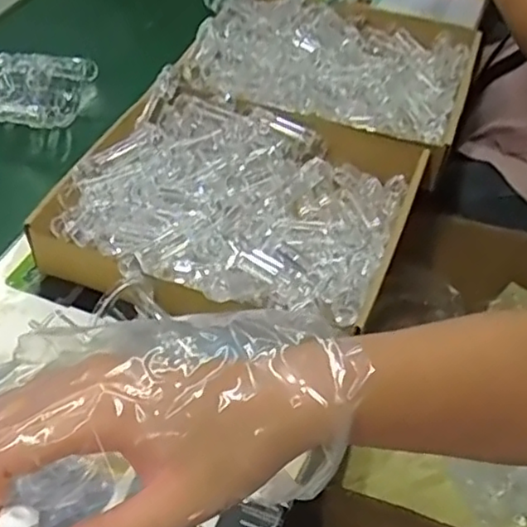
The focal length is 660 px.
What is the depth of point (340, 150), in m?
0.592
